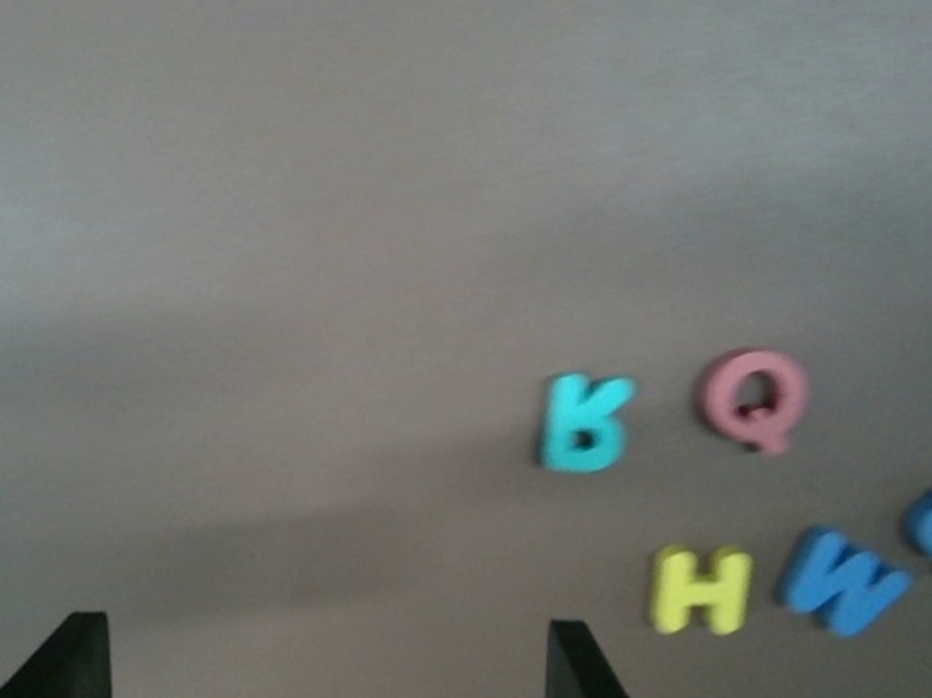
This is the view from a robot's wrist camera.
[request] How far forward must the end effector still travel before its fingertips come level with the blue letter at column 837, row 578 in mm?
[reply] 101
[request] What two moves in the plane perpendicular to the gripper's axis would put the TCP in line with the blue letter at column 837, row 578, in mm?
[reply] right 176 and down 20
